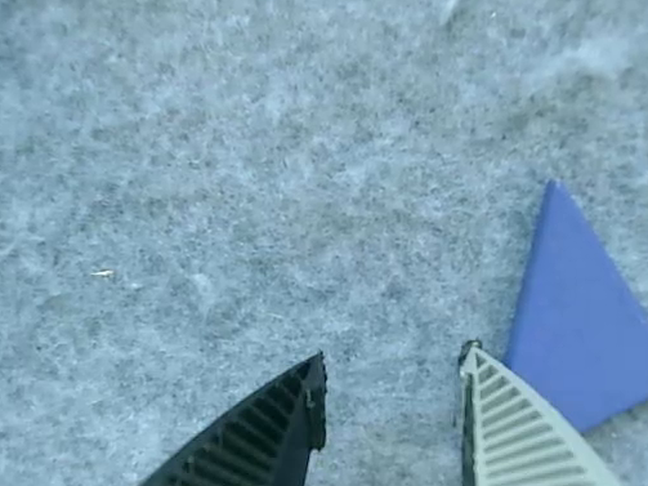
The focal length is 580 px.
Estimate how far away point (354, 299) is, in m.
0.131
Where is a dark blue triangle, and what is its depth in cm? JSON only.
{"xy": [586, 346], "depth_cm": 11.6}
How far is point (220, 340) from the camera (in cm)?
13.8
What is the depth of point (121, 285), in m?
0.140
